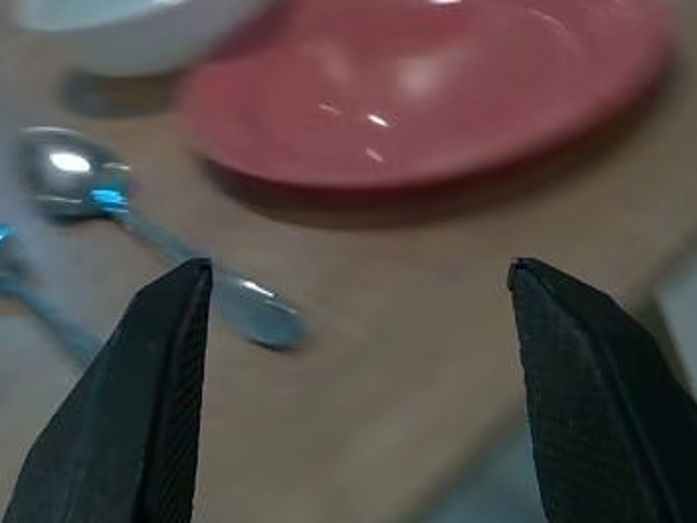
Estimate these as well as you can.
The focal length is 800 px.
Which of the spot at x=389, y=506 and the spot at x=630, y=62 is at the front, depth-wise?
spot at x=389, y=506

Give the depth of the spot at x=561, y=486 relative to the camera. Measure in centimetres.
9.1

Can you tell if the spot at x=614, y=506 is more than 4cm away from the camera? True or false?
True.

